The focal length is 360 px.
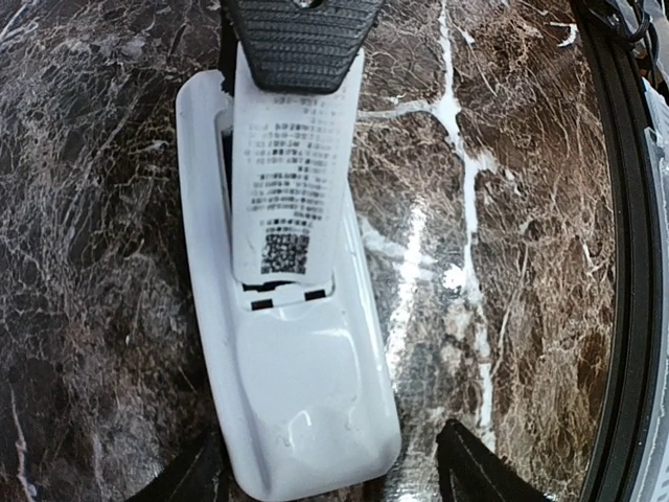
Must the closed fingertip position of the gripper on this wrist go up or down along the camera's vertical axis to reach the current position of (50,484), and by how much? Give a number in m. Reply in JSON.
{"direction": "down", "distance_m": 0.025}

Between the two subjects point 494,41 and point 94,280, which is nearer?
point 94,280

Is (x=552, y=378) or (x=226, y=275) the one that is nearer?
(x=226, y=275)

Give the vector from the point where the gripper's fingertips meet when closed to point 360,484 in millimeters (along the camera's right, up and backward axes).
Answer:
(9, -22, -9)

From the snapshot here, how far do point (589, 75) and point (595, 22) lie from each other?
88 millimetres

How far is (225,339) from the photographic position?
0.275 ft

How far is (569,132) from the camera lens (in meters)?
0.153

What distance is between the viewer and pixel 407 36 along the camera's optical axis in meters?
0.142

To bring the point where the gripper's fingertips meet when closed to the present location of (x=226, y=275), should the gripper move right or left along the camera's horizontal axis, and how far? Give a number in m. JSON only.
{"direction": "left", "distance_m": 0.027}

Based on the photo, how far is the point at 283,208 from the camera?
75 mm

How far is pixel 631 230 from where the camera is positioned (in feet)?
0.496

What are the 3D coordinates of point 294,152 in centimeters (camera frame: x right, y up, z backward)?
(-0.6, 2.0, -6.9)

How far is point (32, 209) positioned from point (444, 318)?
0.150 m

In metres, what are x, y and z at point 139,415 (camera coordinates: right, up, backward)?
(-0.057, -0.050, -0.092)

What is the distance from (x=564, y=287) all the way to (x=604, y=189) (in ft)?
0.230

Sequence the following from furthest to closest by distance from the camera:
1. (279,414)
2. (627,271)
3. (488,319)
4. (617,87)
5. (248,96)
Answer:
(617,87), (627,271), (488,319), (279,414), (248,96)

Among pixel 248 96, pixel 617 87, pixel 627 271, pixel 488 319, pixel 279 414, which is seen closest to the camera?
pixel 248 96

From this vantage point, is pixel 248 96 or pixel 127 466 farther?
pixel 127 466

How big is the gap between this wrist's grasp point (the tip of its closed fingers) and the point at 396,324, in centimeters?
4.3

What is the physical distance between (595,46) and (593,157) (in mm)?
124

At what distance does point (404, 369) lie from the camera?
0.112m

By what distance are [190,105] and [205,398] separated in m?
0.089

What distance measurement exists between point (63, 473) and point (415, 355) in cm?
12.8

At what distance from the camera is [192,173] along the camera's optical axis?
93mm

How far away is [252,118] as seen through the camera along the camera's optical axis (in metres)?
0.063

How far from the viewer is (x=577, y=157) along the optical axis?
0.150 m

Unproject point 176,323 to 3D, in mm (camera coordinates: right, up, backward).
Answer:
(-45, -21, -101)
